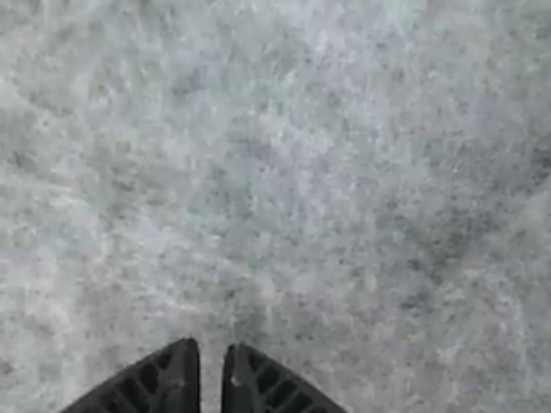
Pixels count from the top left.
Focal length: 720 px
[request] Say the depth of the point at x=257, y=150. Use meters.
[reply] 0.131 meters from the camera.
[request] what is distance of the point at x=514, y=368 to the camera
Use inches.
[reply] Depth: 5.4 inches.
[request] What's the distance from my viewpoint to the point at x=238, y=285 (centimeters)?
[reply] Somewhere near 12.9 centimeters.
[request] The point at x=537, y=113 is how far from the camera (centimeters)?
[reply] I'd estimate 13.9 centimeters.
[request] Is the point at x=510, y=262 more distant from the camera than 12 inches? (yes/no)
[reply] No
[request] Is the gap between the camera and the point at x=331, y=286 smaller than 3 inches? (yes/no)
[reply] No
